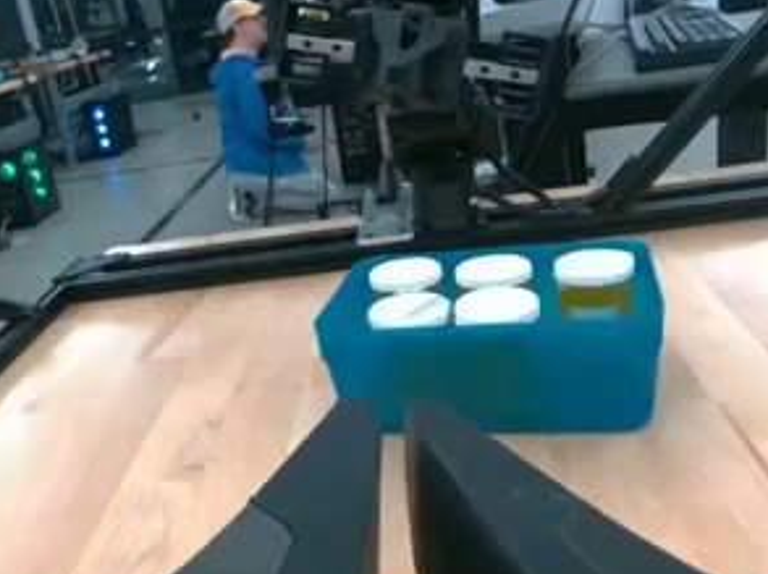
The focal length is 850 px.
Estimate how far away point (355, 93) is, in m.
0.58
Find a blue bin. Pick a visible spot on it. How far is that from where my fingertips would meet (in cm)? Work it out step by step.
Where the fingertips would meet: pixel (395, 439), depth: about 11.0 cm
Blue bin: pixel (551, 376), depth: about 43.7 cm
Ahead = object depth - fingertip depth = 43.7 - 11.0 = 32.7 cm
Right of the fingertips: about 11.1 cm
Down from the fingertips: about 2.5 cm
Straight-line distance = sqrt(ahead^2 + right^2 + down^2) = sqrt(32.7^2 + 11.1^2 + 2.5^2) = 34.6 cm
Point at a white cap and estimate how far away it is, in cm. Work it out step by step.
Position in the image: (499, 305)
Opposite edges: (454, 305), (538, 305)
Size in the image = 538 - 454 = 84 px
True size: about 4.4 cm
Depth = focal length * true size / size in the image = 850 * 4.4 / 84 = 44.5 cm
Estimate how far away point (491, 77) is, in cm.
57.3
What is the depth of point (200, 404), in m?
0.55
